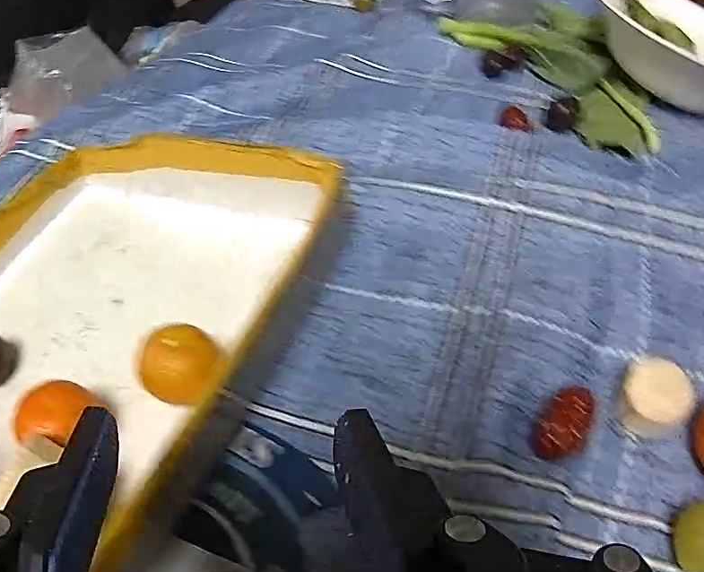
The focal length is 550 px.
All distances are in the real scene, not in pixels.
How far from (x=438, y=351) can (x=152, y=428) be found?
118 mm

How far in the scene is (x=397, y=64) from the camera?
0.41 meters

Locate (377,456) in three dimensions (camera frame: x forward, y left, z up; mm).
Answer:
(98, -5, -31)

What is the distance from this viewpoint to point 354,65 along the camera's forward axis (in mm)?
406

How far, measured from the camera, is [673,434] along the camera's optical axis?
0.18m

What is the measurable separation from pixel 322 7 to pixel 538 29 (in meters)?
0.22

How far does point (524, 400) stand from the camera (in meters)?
0.20

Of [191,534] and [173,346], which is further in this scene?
[173,346]

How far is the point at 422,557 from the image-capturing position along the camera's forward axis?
7.4 cm

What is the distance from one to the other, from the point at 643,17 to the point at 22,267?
0.47 meters

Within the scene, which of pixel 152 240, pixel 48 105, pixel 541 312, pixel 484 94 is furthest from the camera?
pixel 48 105

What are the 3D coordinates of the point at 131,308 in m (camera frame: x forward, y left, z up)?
(0.248, 0.105, -0.011)

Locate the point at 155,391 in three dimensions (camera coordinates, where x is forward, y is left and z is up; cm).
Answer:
(19.9, 7.4, -4.1)

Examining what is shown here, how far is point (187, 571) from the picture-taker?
0.532 ft

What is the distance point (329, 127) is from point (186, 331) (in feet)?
0.60

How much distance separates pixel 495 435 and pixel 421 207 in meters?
0.13

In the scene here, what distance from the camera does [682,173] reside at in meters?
0.28

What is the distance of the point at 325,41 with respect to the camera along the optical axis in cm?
44.4

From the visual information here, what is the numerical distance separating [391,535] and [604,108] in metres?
0.35

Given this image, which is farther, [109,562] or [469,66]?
[469,66]

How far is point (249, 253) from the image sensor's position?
0.882 ft

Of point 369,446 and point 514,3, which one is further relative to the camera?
point 514,3

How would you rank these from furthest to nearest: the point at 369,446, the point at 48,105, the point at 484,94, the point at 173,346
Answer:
1. the point at 48,105
2. the point at 484,94
3. the point at 173,346
4. the point at 369,446
